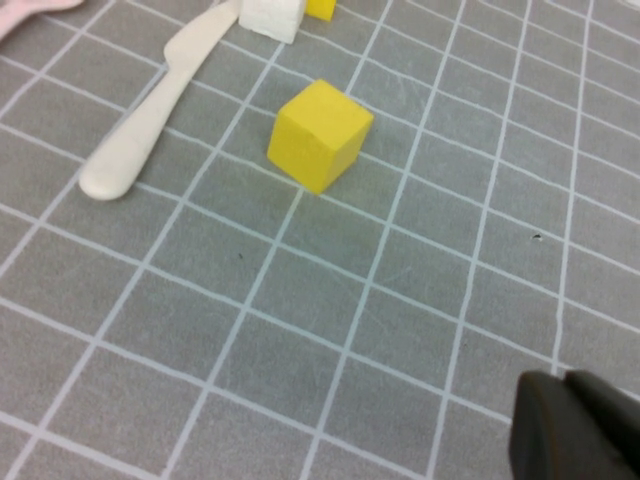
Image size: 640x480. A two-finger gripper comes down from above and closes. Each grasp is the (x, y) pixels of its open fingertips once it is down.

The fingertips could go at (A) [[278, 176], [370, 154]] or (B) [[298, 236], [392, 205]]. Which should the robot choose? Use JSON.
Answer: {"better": "A", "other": "misses"}

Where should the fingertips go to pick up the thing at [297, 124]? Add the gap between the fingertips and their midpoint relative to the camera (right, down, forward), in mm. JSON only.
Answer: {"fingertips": [[271, 118], [358, 182]], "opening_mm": 58, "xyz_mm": [-2, -54, 318]}

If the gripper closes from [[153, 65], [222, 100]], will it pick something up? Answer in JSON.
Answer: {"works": false, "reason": "slips"}

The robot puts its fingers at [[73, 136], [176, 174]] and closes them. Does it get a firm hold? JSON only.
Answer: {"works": true}

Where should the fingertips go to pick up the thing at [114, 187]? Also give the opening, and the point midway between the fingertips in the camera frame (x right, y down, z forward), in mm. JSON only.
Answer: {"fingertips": [[99, 121], [179, 154]], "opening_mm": 42, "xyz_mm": [-88, -57, 302]}

